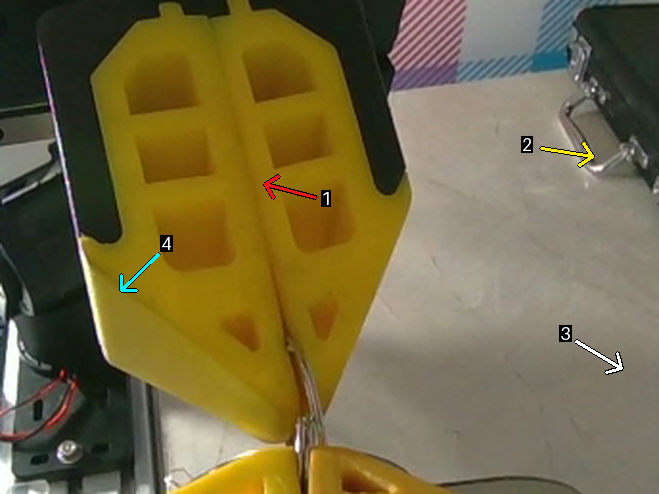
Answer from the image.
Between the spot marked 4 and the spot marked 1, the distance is 1 inch.
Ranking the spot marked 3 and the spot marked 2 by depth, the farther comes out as the spot marked 2.
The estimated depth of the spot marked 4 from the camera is 4 inches.
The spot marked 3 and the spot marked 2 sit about 9 inches from each other.
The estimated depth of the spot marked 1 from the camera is 4 inches.
